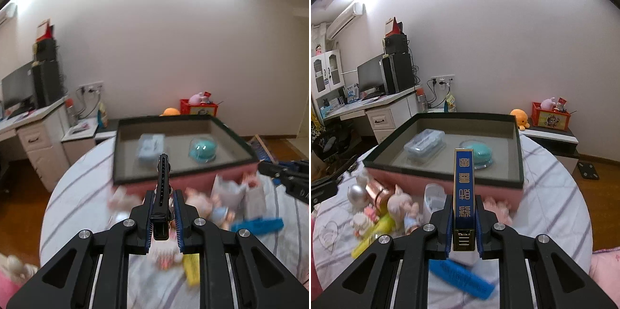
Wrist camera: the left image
The distance from the camera to the spot at x=56, y=157 is 930 millimetres.
The distance from the camera to the spot at x=195, y=73 is 1251 millimetres.
From the viewpoint of this photo, the spot at x=252, y=225 is 165 millimetres away.
From the viewpoint, the spot at x=284, y=116 is farther than the spot at x=202, y=247 by approximately 1637 millimetres.
The 3D distance between the spot at x=252, y=225 and the spot at x=56, y=157 comes to 1179 millimetres.
From where the picture was taken, the spot at x=198, y=35 is about 1020 millimetres away.
The Euclidean distance from the spot at x=195, y=73 to the spot at x=202, y=247 measures 1517 millimetres.
The spot at x=247, y=221 appears at a camera distance of 175 millimetres.
